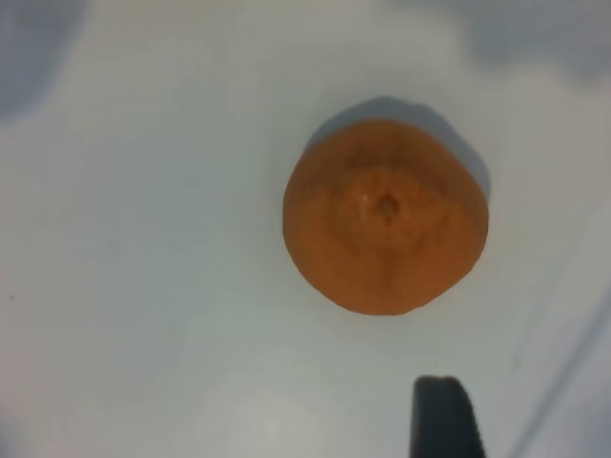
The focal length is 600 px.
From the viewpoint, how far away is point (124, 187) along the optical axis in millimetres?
333

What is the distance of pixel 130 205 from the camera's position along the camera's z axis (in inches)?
13.12

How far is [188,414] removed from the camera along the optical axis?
34.1 cm

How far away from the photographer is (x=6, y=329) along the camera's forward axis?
0.345 meters

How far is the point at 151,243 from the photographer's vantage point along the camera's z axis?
33.4 cm

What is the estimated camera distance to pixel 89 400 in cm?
34.5

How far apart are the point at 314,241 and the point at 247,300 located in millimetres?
64

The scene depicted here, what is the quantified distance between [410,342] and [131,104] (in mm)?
198

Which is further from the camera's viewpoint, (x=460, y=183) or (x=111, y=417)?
(x=111, y=417)

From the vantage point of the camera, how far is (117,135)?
331 millimetres

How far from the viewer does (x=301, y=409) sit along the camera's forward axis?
33.6 cm

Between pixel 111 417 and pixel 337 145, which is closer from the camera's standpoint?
pixel 337 145

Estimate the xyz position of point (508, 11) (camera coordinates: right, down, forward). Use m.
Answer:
(0.104, -0.111, 0.311)

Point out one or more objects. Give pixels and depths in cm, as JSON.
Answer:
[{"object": "orange", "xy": [384, 216], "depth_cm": 26.4}]

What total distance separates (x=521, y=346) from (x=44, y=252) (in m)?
0.264

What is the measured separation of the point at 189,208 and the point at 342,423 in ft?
0.476

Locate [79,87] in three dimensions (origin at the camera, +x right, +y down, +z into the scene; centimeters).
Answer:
(-12.1, -7.6, 33.1)
